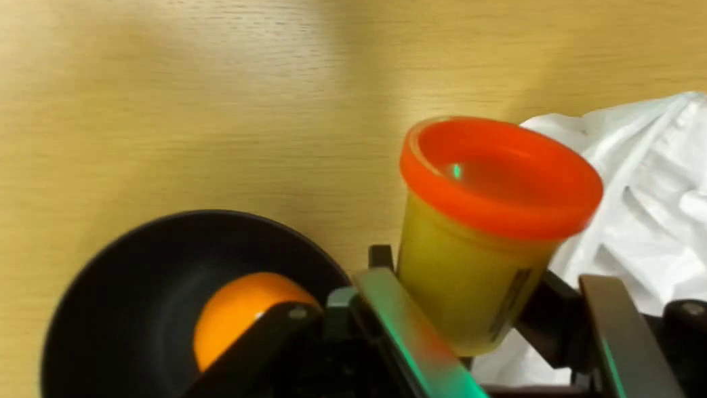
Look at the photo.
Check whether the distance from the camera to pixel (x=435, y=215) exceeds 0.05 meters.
Yes.
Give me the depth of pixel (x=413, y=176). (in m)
From the lens, pixel (x=413, y=176) is about 0.113 meters away.
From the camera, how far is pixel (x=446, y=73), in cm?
In this image, the depth of pixel (x=446, y=73) is roughly 33.3 centimeters.
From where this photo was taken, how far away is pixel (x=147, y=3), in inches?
Along the camera's viewing axis, pixel (x=147, y=3) is 12.7 inches out.
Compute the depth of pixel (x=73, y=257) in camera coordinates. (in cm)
In camera coordinates, pixel (x=73, y=257) has a depth of 32.2 centimeters.
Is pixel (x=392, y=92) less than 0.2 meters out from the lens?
No.
